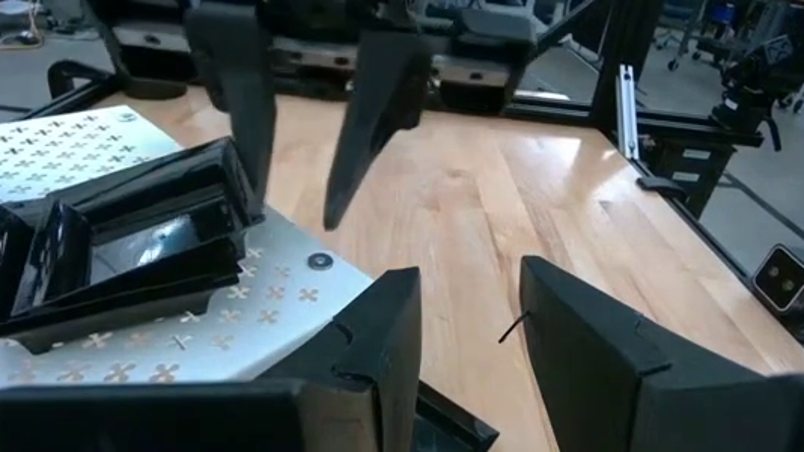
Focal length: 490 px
Q: Estimate depth: the plates @ (118,238). [meters]
A: 0.156 m
Q: how much left or right till im lined up with the plates @ (118,238)
[meters]
A: 0.108 m to the left
